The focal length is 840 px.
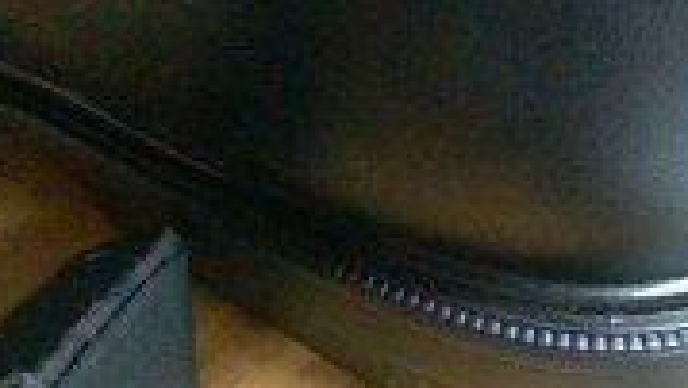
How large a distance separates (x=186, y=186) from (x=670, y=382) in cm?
6.2

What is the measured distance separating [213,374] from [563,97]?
76 millimetres

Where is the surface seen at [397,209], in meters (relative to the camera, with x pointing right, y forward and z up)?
(0.006, 0.096, -0.002)

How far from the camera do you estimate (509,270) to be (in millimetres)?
96

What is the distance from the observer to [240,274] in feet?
0.328

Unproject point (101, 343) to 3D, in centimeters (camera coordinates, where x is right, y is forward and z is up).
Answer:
(-2.1, 7.8, -1.3)

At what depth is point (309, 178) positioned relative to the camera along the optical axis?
101 millimetres

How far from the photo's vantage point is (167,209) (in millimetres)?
99

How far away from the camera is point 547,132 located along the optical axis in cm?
7.6

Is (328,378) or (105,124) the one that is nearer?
(105,124)

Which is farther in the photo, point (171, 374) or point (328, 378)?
point (328, 378)

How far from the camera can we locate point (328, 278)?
0.339 ft

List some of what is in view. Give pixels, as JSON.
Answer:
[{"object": "black leather shoe", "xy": [466, 44]}]

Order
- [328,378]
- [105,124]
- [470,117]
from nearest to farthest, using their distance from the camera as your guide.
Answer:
[470,117] < [105,124] < [328,378]

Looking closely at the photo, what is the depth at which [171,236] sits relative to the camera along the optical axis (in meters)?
0.092

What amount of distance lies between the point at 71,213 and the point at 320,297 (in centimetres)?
5.3

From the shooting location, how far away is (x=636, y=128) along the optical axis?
0.073 meters
